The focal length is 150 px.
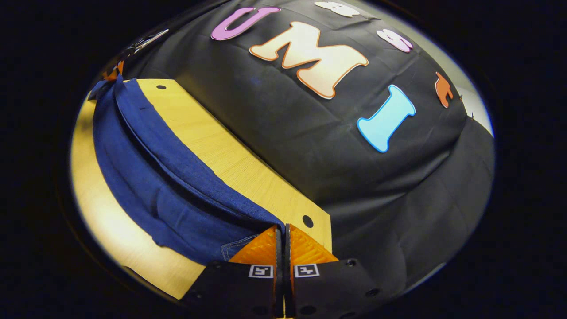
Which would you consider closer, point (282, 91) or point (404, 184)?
point (282, 91)

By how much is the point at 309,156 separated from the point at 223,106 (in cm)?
35.9

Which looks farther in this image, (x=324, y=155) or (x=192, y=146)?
(x=324, y=155)

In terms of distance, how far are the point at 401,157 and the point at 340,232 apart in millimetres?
575

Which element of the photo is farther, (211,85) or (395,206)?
(395,206)

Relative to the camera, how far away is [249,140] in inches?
19.05

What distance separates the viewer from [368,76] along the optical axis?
0.306m

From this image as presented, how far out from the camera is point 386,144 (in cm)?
40.6

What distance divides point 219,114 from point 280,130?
0.243 meters

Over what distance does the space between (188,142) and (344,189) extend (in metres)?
0.594

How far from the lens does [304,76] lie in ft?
1.117

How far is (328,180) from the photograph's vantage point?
1.710 ft

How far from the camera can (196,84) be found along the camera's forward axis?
388 mm

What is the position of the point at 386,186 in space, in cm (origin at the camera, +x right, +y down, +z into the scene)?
(46.4, 12.3, 51.0)

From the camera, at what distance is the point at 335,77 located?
1.078 feet

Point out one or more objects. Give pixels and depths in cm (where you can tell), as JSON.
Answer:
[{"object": "worktop", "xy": [221, 155], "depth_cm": 39.4}, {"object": "jeans", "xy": [146, 177]}]

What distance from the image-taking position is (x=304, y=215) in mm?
466

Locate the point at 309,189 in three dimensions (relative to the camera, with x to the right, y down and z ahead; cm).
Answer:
(10.5, 12.2, 55.9)
